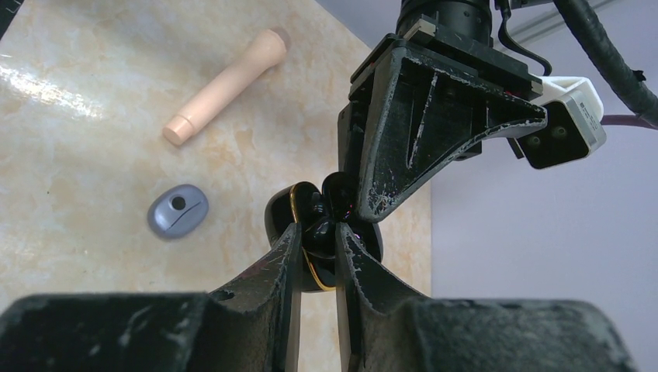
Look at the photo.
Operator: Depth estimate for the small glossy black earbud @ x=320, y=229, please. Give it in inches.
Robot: 6.1
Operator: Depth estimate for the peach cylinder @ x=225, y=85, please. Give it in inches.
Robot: 16.0
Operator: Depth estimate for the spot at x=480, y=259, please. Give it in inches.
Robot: 24.9
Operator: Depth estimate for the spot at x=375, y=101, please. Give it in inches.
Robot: 6.5
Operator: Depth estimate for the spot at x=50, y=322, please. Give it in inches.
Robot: 1.3
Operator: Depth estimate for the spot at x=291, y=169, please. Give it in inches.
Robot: 19.3
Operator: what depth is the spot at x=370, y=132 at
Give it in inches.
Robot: 6.4
